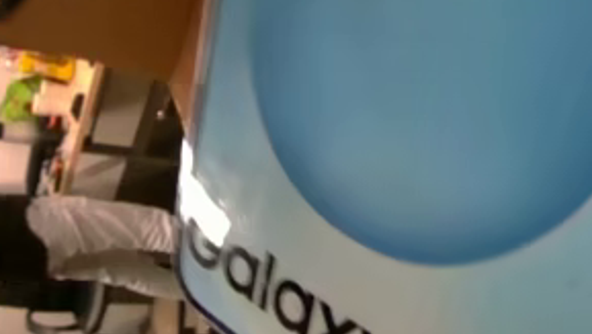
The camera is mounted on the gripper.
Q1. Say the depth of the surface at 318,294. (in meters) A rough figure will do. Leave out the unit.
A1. 0.09

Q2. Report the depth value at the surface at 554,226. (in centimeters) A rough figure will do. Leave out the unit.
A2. 7

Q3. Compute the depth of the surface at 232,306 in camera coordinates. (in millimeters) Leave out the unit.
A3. 103

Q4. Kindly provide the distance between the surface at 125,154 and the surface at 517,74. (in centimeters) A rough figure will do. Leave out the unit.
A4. 234

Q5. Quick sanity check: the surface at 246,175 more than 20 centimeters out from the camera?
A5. No

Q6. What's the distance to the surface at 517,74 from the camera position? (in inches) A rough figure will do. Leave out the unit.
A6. 3

